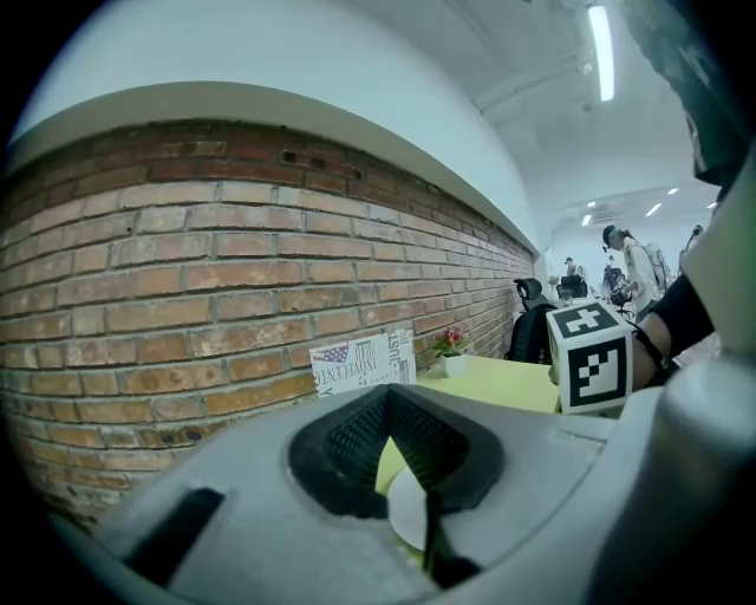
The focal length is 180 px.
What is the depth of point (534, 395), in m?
0.31
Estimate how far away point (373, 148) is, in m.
0.41
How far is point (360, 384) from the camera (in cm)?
37.4
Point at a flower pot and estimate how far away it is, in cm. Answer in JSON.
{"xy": [455, 366], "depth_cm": 49.1}
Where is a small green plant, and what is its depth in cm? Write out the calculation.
Position in the image: (450, 343)
Edges: (434, 348), (462, 338)
Apparent size = sqrt((462 - 434)^2 + (348 - 338)^2) = 30 px
Physical size: about 8.8 cm
Depth = focal length * physical size / apparent size = 180 * 8.8 / 30 = 52.8 cm
